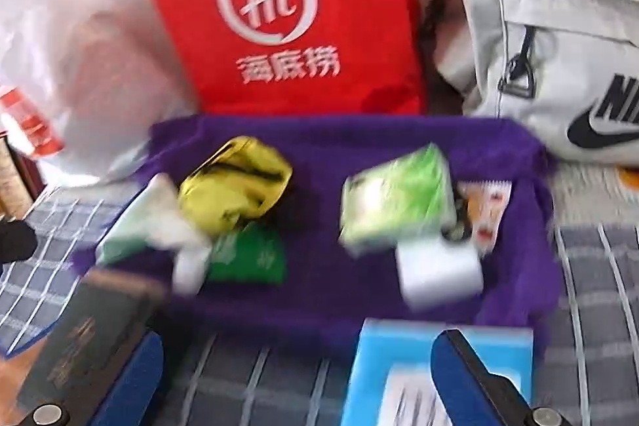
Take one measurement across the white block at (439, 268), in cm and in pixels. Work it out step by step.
True span ~ 4.1 cm
Edges: (434, 237), (445, 303)
Apparent span = sqrt((445 - 434)**2 + (303 - 237)**2) = 67 px
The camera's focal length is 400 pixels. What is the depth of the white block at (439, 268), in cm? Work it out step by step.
Depth = focal length * true span / apparent span = 400 * 4.1 / 67 = 24.5 cm
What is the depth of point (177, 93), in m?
0.415
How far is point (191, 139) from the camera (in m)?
0.401
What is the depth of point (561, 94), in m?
0.264
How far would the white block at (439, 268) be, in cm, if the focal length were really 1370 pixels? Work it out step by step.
Depth = focal length * true span / apparent span = 1370 * 4.1 / 67 = 83.8 cm
